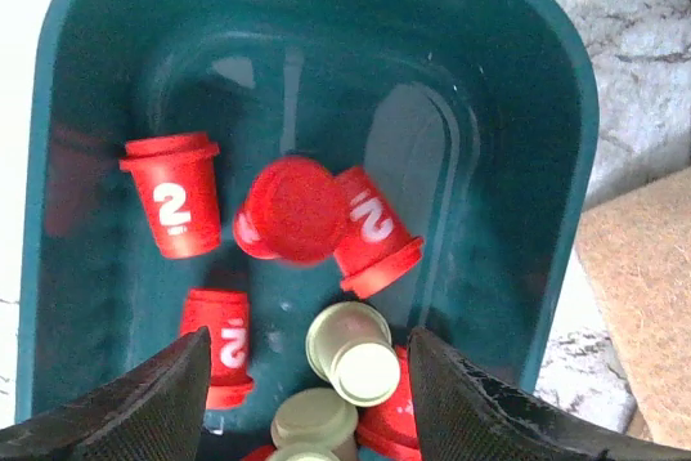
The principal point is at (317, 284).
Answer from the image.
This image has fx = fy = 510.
Q1. Hey, could you tell me where the red coffee capsule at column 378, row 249 sits relative to the gripper camera? Give me x, y, z in cm, with the axes defined as x right, y down, z forward.
A1. (2.2, -1.2, 18.2)

